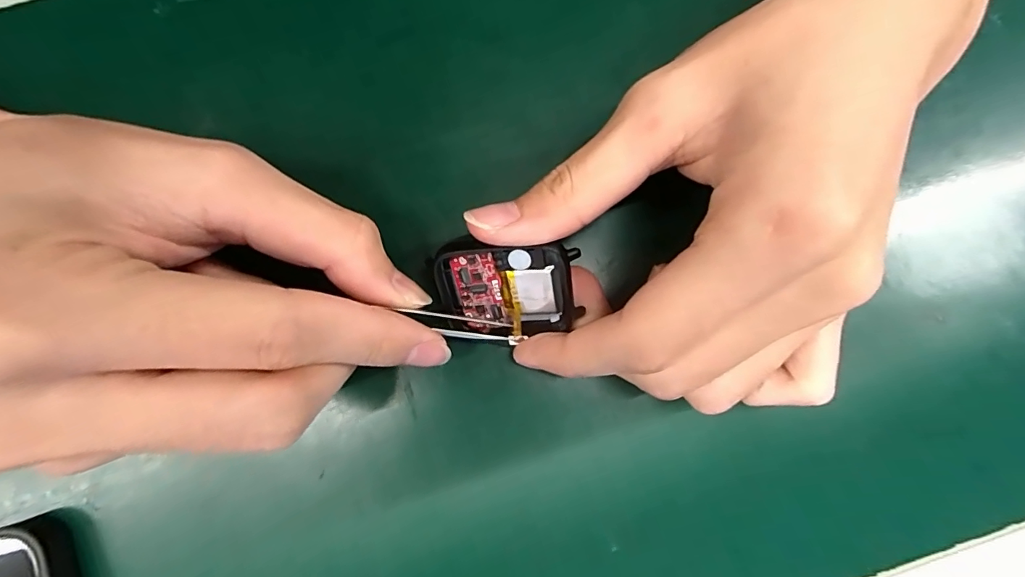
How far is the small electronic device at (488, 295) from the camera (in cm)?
15.0
